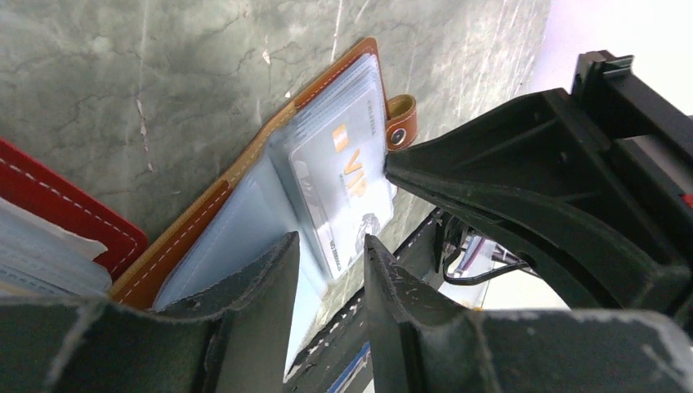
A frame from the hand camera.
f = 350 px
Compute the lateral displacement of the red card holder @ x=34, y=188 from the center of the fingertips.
Left 2.4 inches.

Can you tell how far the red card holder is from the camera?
3.0 inches.

